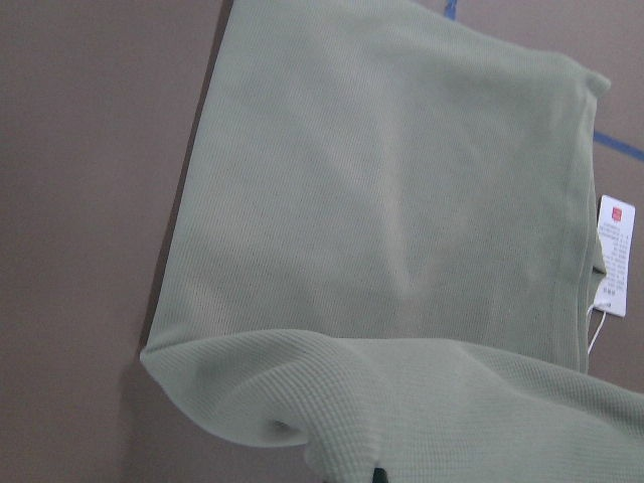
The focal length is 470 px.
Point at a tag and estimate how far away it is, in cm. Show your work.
Location: (616, 221)
Opposite edges: (607, 312), (618, 201)
Size in the image = sqrt((618 - 607)**2 + (312 - 201)**2) = 112 px
Actual size ~ 10.2 cm
Distance from the camera = focal length * actual size / size in the image = 470 * 10.2 / 112 = 42.8 cm
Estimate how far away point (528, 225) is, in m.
0.383
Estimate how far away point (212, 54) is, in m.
0.319
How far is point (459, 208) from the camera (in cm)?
36.8
